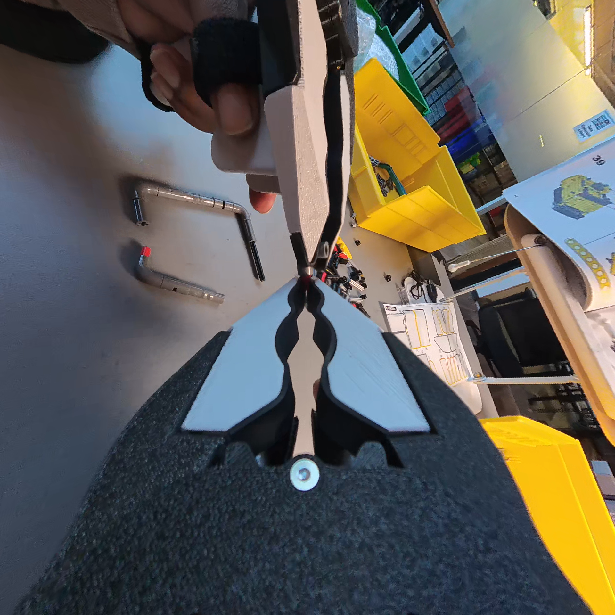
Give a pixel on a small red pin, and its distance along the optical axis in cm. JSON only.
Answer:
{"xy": [308, 281], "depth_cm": 12.6}

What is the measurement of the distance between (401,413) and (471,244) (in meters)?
5.417

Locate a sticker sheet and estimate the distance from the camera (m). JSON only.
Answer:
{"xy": [428, 335], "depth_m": 0.380}

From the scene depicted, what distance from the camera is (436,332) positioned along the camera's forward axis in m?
0.395

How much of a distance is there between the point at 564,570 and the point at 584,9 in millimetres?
5560

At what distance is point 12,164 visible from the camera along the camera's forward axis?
0.132 metres

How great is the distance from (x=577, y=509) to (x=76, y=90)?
68.3 centimetres

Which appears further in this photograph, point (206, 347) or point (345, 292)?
point (345, 292)

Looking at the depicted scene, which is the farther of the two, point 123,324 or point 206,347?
point 123,324

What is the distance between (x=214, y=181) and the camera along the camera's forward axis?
22.1 cm

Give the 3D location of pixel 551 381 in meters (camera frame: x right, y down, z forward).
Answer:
(0.310, 0.094, 0.329)

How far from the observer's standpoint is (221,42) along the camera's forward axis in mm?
97

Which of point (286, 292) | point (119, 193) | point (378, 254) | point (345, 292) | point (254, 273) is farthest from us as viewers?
point (378, 254)

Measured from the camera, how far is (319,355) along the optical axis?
0.232m

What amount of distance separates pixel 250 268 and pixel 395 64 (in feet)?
1.999

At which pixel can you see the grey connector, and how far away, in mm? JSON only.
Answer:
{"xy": [323, 250], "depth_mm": 120}

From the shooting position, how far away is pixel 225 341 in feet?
0.297

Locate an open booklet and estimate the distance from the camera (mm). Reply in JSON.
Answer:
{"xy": [572, 207], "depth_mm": 285}

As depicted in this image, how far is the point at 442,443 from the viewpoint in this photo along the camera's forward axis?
2.40 inches

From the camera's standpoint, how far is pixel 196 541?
4.3 cm

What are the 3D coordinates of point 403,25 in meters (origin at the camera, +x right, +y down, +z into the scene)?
(1.275, -3.739, 3.417)
